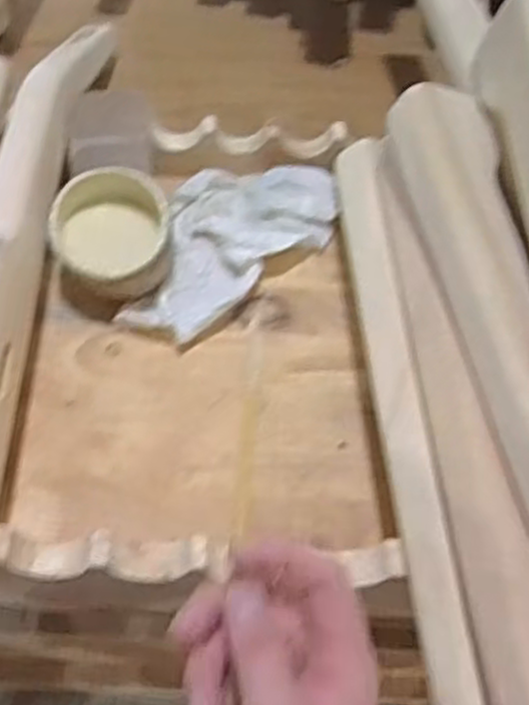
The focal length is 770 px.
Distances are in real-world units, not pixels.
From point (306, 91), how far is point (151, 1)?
0.685 ft

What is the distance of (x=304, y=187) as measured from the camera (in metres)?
0.584

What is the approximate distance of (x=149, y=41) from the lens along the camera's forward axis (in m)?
0.754

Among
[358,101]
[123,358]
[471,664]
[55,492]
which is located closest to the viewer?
[471,664]

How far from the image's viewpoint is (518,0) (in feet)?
1.570

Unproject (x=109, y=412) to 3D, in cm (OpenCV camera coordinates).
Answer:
(-9.9, 3.8, 49.2)

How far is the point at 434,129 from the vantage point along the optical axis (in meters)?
0.479

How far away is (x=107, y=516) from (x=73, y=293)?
6.38 inches

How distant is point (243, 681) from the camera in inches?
11.91

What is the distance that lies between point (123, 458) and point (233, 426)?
0.236ft

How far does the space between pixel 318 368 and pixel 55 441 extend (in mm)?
179

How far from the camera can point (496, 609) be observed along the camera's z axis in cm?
35.6

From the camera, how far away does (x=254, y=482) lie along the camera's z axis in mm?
477

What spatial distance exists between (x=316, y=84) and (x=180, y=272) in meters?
0.300

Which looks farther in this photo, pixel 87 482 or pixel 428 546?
pixel 87 482

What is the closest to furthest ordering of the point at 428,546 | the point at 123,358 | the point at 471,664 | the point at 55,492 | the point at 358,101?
the point at 471,664 → the point at 428,546 → the point at 55,492 → the point at 123,358 → the point at 358,101

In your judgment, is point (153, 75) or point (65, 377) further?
point (153, 75)

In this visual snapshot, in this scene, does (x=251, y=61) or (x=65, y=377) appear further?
(x=251, y=61)

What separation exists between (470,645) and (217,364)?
0.232 meters

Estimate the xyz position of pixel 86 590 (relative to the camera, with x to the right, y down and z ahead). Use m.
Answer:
(-0.099, 0.131, 0.433)

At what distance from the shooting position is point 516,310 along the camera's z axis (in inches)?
16.20

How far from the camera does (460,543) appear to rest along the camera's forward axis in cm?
38.3

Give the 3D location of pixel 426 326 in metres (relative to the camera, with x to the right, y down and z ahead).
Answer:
(0.090, -0.015, 0.445)
